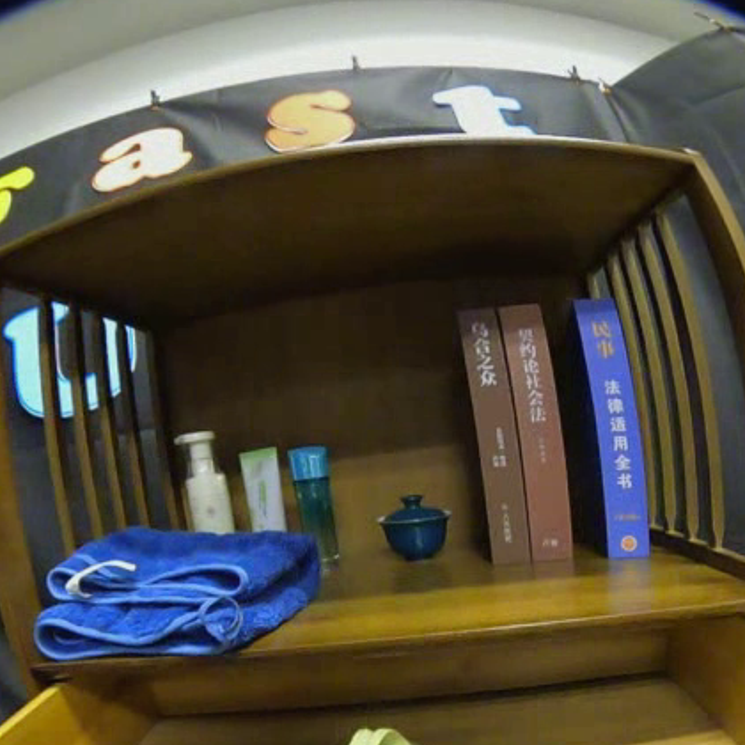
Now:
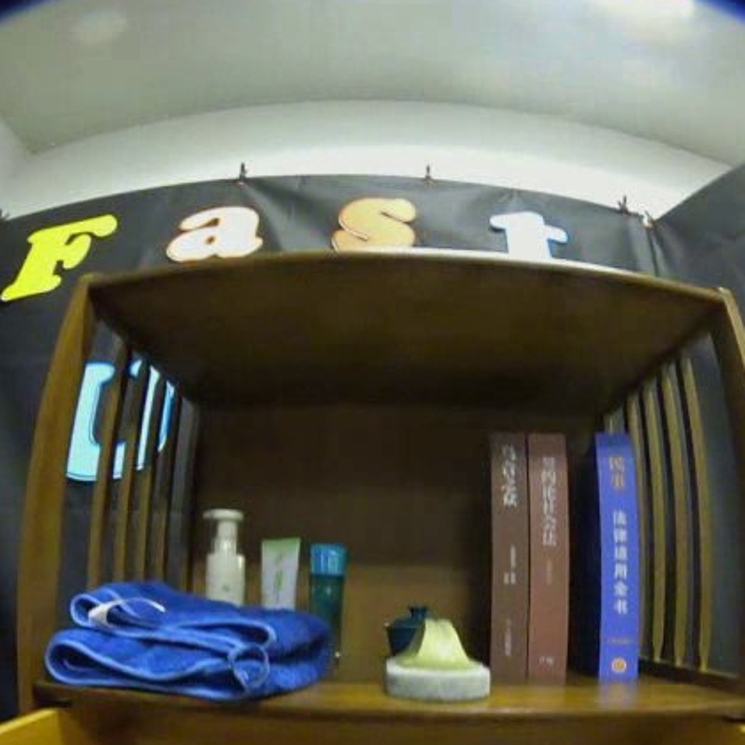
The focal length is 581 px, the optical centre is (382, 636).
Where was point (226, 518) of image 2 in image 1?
[196, 441]
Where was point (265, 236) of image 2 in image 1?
[192, 149]
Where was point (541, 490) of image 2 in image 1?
[522, 365]
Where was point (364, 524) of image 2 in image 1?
[344, 415]
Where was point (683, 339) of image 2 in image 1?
[657, 199]
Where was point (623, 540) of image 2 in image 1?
[619, 410]
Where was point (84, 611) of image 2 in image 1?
[61, 583]
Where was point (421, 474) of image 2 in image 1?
[395, 357]
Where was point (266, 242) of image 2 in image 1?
[195, 154]
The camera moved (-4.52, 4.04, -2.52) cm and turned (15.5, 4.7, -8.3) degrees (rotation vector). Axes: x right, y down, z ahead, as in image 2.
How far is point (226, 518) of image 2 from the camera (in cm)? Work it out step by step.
Match in image 1: (196, 441)
Lens distortion: too large to triangulate
Depth ≈ 61.0 cm
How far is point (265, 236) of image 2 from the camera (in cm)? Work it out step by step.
Match in image 1: (192, 149)
Lens distortion: too large to triangulate
Depth ≈ 99.3 cm
